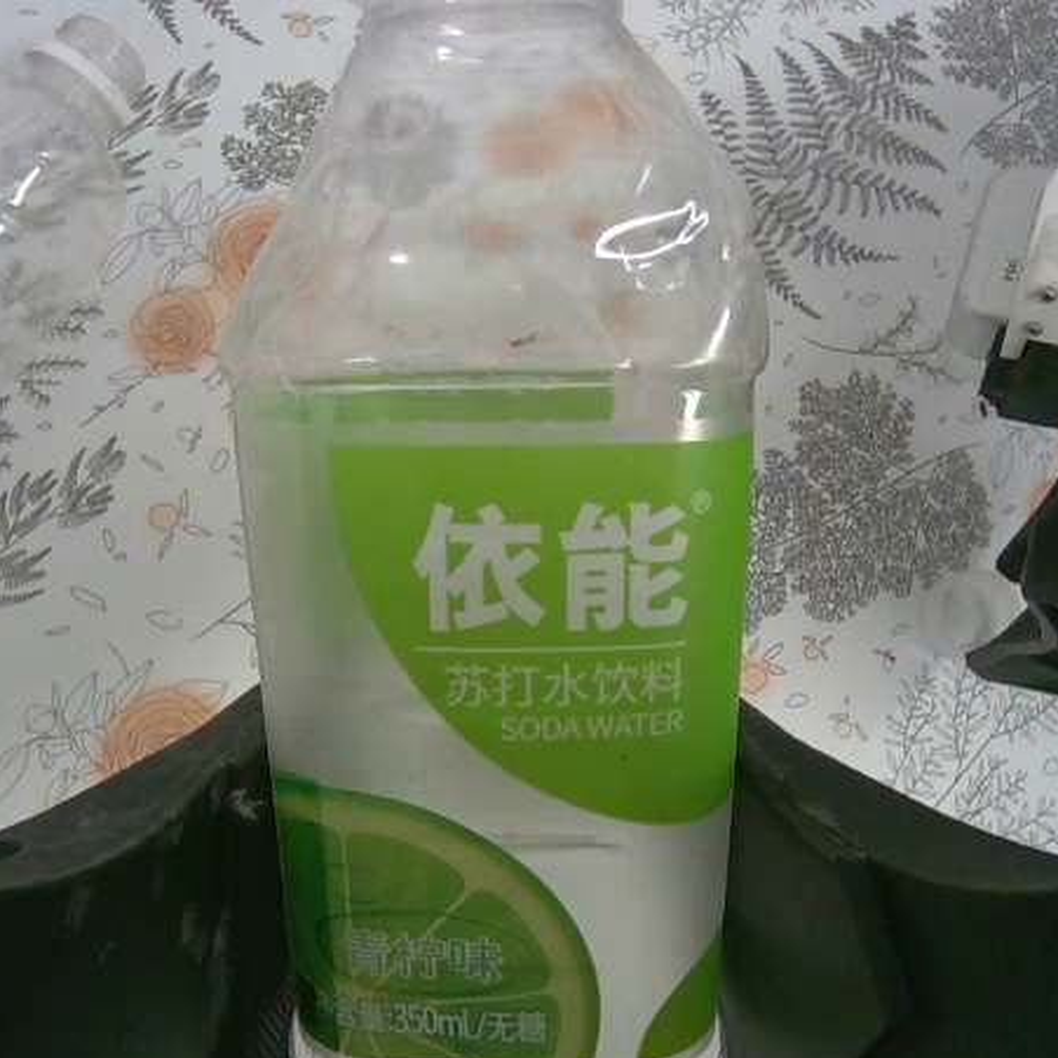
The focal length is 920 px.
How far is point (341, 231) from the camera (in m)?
0.09
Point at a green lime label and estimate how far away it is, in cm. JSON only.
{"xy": [437, 955], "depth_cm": 9.8}
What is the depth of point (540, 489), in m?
0.08
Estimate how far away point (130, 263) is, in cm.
31.3
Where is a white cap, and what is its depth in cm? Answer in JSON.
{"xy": [83, 45], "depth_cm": 27.5}
